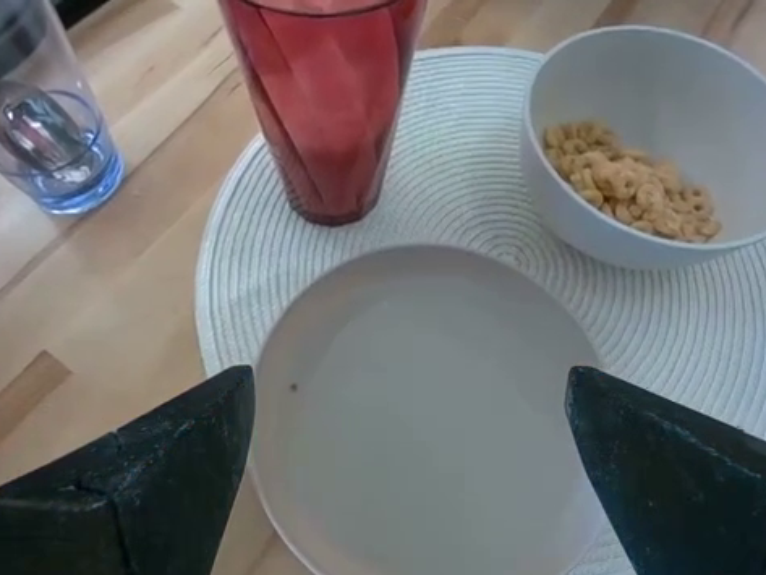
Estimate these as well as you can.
Relative to the jaws and in their own frame, the dish at pixel <426, 389> is 2.2 cm to the right, 8.8 cm down and 15.3 cm forward.
